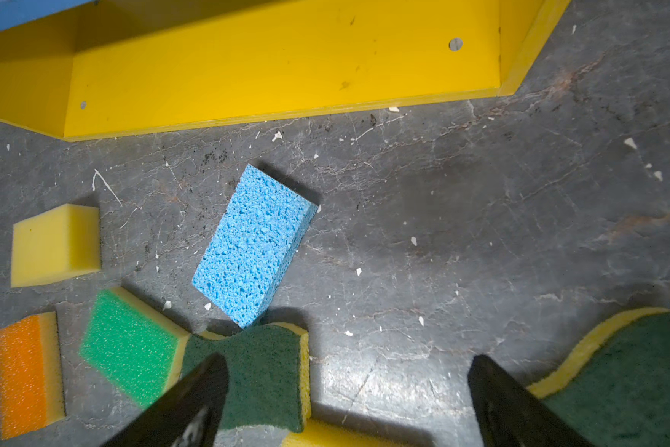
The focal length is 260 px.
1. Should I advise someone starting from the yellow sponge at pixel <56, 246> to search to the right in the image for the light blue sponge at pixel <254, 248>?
Yes.
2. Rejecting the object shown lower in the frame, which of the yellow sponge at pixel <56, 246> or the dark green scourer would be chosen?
The yellow sponge.
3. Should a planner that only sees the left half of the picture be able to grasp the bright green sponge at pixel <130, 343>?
Yes.
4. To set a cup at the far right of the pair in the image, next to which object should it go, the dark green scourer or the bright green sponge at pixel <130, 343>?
The dark green scourer.
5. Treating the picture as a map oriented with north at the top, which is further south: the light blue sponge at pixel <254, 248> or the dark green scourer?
The dark green scourer.
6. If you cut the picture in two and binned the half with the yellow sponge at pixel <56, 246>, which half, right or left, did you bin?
Left.
